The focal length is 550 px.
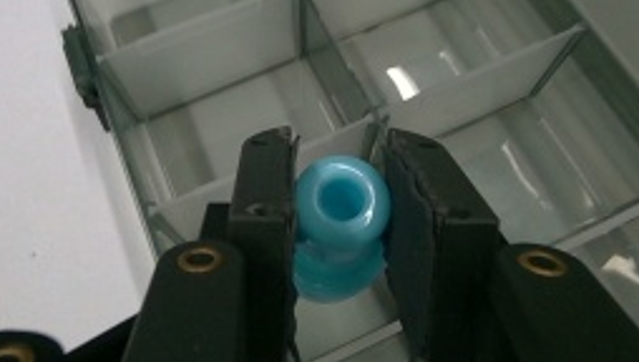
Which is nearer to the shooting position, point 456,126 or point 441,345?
point 441,345

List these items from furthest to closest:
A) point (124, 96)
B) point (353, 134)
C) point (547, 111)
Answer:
point (547, 111)
point (124, 96)
point (353, 134)

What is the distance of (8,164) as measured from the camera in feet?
0.601

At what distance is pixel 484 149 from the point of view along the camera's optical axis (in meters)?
0.185

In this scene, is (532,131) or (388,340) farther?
(532,131)

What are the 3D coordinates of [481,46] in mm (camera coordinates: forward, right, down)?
(197, 58, -49)

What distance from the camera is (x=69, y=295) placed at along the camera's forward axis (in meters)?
0.170

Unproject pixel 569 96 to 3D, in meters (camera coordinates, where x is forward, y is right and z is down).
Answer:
(0.188, 0.084, -0.029)

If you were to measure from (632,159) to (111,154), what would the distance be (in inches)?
6.76

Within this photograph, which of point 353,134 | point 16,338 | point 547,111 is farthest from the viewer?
point 547,111

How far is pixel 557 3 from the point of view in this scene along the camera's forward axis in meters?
0.159

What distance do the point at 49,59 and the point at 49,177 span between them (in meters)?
0.048

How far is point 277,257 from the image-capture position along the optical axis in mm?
66

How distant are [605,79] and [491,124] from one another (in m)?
0.041

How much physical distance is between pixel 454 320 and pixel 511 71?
0.349ft

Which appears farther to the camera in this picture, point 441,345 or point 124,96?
point 124,96

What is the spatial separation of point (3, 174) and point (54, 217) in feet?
0.084

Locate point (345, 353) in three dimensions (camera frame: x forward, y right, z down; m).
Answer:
(0.146, 0.006, 0.044)

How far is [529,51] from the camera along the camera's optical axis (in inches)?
5.90

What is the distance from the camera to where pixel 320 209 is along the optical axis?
0.086 metres

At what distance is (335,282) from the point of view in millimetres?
96

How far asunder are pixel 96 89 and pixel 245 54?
1.91 inches

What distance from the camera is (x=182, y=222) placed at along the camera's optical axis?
138 millimetres
